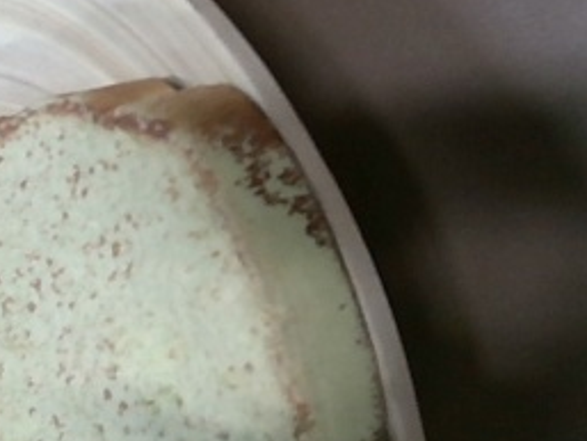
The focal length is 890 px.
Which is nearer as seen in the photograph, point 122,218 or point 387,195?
point 122,218

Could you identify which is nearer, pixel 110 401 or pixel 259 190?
pixel 259 190

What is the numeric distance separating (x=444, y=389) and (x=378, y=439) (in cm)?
4.8

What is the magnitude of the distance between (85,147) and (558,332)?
108 millimetres

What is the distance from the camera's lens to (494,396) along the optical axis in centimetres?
20.3

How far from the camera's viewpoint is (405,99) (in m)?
0.199

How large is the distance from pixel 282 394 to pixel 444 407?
6.2 centimetres

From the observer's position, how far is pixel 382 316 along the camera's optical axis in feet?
0.548

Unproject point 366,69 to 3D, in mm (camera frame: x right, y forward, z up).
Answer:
(17, 203, 35)

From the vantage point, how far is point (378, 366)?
0.544ft

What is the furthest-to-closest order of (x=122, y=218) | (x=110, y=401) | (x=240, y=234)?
(x=110, y=401) → (x=122, y=218) → (x=240, y=234)

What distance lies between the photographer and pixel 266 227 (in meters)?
0.162

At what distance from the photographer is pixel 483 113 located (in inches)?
7.44

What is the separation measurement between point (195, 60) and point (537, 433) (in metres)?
0.111

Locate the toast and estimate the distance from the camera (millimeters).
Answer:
[151,337], 187 millimeters

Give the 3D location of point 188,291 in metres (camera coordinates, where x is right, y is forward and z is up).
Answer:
(-0.020, 0.175, -0.013)

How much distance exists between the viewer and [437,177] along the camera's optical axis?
199 millimetres

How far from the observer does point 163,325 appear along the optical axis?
184 millimetres
